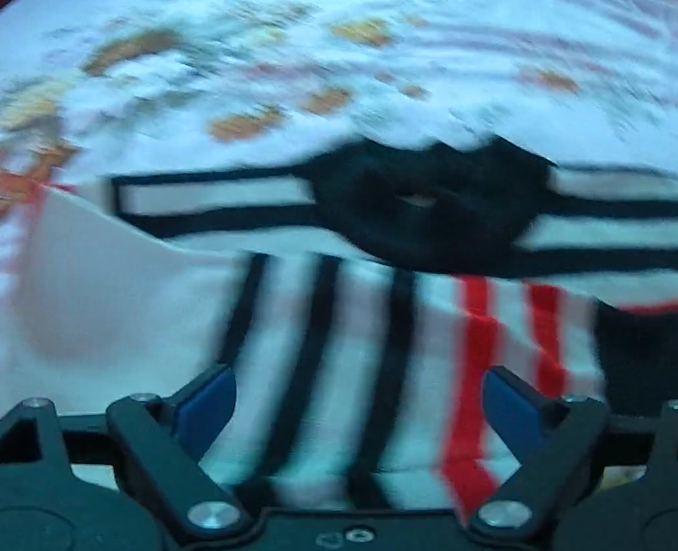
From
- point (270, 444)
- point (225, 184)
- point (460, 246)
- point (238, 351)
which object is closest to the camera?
point (270, 444)

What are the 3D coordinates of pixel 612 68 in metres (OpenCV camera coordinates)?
(0.269, -0.203, 0.402)

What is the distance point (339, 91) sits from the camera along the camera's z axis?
1.255 ft

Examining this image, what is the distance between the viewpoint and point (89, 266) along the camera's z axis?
0.23 m

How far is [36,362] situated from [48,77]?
43.9 centimetres

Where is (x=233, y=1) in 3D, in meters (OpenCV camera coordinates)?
(-0.144, -0.361, 0.573)

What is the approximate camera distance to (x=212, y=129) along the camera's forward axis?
13.78 inches

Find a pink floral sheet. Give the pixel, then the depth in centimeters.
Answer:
[254,72], 41.1 centimeters

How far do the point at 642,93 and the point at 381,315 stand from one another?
13.71 inches

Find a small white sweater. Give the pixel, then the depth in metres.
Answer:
(122, 311), 0.229 metres

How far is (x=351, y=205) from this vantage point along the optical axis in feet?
0.92

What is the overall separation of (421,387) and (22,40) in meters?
0.80

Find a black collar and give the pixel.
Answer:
(426, 211)

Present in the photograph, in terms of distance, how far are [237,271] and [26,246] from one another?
0.381 ft

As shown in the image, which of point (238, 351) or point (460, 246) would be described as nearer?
point (238, 351)

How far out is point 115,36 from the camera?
1.763 feet

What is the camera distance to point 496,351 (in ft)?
0.70

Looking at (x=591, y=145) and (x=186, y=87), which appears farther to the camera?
(x=186, y=87)

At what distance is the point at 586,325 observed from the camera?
0.730ft

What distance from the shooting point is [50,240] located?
0.731ft
